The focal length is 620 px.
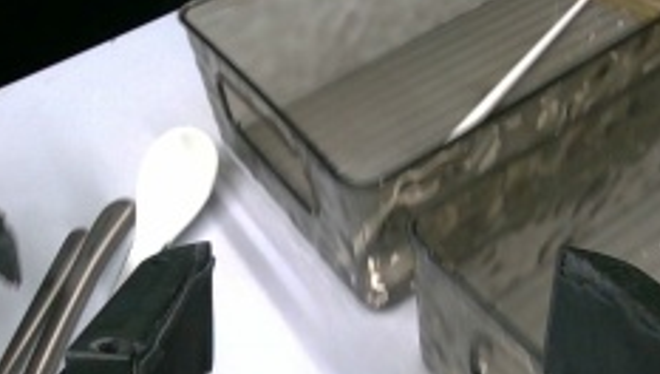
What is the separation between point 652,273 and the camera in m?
0.247

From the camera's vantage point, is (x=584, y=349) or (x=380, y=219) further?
(x=380, y=219)

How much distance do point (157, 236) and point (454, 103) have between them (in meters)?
0.171

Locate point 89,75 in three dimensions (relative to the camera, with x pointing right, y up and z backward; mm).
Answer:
(-162, 75, -418)

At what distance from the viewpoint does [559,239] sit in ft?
0.844

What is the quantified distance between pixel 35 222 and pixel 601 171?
278 mm

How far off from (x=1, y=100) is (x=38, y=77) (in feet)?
0.095

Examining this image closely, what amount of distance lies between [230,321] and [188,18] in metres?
0.141

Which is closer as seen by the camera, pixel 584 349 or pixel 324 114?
pixel 584 349

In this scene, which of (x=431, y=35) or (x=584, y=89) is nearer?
(x=584, y=89)

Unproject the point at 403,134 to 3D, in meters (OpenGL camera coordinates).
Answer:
(0.038, 0.027, -0.327)

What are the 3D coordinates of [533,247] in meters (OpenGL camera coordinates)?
(0.082, -0.025, -0.249)

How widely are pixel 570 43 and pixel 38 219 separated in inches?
12.34

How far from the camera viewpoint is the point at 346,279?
25.2cm

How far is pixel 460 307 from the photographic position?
17.3 cm

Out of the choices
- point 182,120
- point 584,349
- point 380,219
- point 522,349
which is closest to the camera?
point 584,349

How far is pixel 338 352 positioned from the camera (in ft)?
0.793

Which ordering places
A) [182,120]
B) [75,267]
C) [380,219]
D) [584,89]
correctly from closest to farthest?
[380,219]
[584,89]
[75,267]
[182,120]

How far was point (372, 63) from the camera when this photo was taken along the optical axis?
37.5 cm

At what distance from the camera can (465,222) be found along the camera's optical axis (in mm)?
214

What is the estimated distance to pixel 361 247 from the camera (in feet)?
0.715

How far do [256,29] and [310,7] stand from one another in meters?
0.033

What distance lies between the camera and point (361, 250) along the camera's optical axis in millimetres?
219
